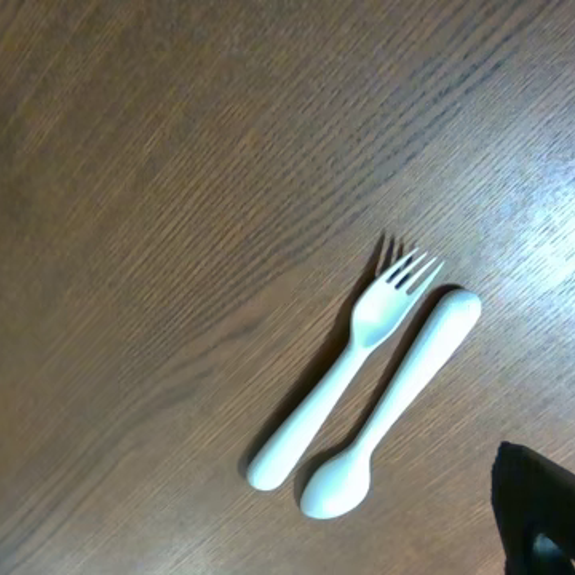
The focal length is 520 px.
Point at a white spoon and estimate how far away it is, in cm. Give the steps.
Location: (339, 481)
Edges: (315, 518), (477, 295)
Span in the image = √((477 − 315)² + (518 − 295)²) = 276 px
Real span ≈ 15.5 cm
Distance from the camera = focal length × real span ÷ span in the image = 520 × 15.5 ÷ 276 = 29.2 cm
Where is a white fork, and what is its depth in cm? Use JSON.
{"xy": [382, 309], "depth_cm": 25.5}
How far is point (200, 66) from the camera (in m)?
0.222
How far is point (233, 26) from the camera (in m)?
0.216
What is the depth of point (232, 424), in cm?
28.6
